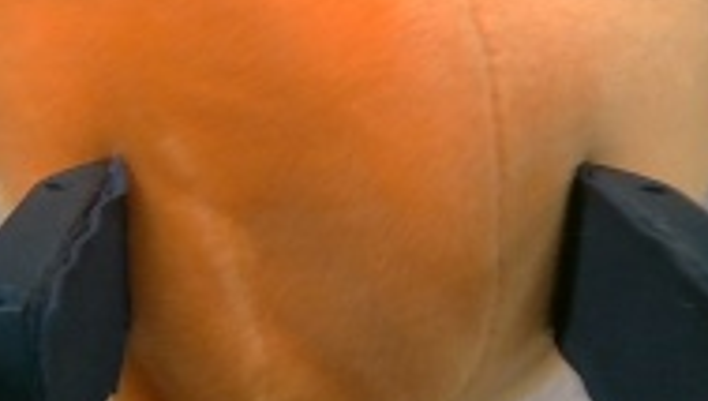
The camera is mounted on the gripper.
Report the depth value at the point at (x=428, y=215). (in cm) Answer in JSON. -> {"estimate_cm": 8.9}
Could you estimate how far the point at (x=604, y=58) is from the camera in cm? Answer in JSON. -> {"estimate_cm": 9.7}
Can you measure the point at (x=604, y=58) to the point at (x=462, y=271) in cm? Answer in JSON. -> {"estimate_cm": 3.0}
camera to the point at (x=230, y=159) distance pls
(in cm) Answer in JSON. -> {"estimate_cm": 9.1}
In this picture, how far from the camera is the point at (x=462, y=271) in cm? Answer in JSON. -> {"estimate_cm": 9.2}
